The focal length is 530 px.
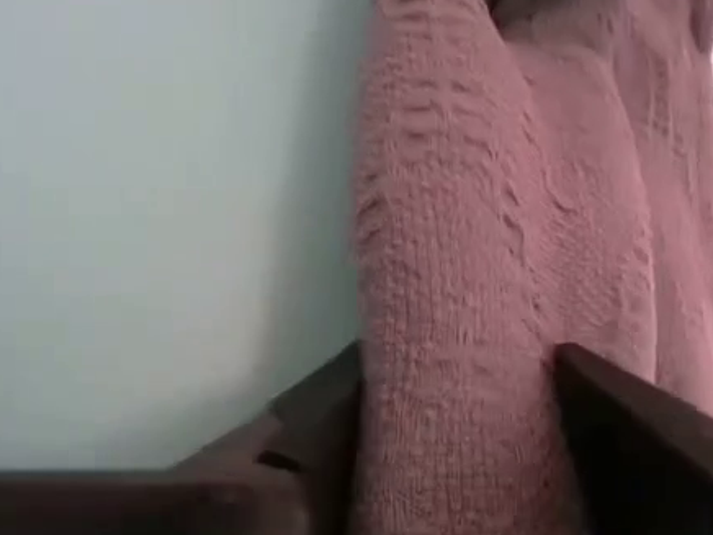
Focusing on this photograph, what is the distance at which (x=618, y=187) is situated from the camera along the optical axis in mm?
121

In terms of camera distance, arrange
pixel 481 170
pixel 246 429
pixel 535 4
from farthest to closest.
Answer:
pixel 535 4 → pixel 481 170 → pixel 246 429

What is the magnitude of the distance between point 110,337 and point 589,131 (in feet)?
0.37

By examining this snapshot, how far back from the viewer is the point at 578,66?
13.6 cm

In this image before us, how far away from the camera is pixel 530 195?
105 mm

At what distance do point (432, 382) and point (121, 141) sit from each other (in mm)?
61

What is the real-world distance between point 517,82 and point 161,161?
0.08m

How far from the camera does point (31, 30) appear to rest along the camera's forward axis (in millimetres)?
83

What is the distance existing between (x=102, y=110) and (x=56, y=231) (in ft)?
0.07

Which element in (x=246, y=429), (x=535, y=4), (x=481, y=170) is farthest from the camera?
(x=535, y=4)

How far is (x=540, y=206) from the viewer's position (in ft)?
0.35

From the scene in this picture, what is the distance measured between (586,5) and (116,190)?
0.437ft

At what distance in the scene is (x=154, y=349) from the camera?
8.2cm

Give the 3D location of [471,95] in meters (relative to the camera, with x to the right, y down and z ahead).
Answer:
(0.023, -0.034, 0.102)

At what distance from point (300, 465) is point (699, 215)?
16.1cm

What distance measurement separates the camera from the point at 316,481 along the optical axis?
66 mm

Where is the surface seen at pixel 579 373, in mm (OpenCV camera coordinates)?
(38, 18, 86)

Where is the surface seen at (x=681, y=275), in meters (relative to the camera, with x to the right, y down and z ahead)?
(0.091, 0.002, 0.139)

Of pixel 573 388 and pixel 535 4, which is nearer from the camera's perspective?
pixel 573 388

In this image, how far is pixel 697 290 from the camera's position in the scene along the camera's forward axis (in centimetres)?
14.2

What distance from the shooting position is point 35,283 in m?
0.08

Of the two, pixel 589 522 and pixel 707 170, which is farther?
pixel 707 170

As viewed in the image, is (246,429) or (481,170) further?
(481,170)
